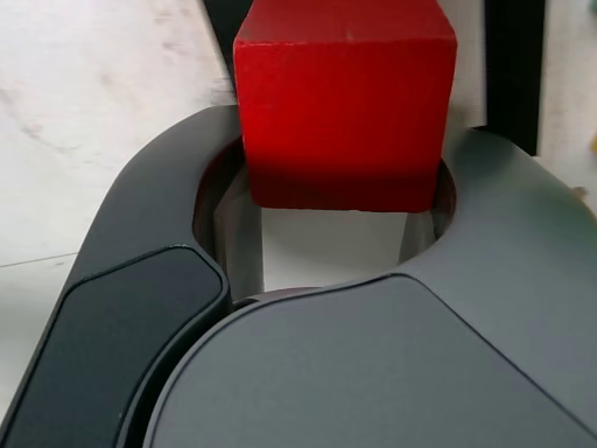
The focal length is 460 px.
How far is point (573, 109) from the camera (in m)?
0.147
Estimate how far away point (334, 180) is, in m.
0.096
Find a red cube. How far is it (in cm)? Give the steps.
Location: (342, 96)
Edges: (237, 96), (449, 96)
Size in pixels = 449 - 237 = 212 px
True size ≈ 4.0 cm
Depth = focal length · true size / size in pixels = 460 · 4.0 / 212 = 8.7 cm
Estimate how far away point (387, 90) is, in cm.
8.5
